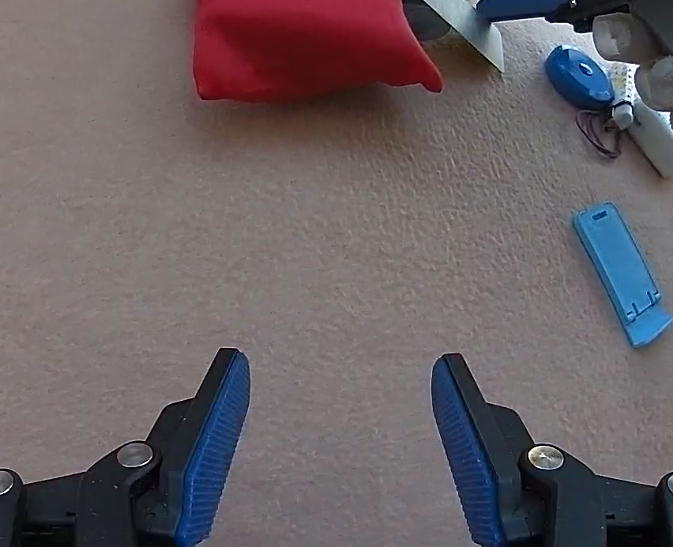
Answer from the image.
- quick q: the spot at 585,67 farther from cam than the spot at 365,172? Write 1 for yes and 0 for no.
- 1
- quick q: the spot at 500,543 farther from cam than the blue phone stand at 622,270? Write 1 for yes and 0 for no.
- 0
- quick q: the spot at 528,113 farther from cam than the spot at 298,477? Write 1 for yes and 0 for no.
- 1
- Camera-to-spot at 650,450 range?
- 19.9 cm.
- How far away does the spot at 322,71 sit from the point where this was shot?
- 18.9 cm.
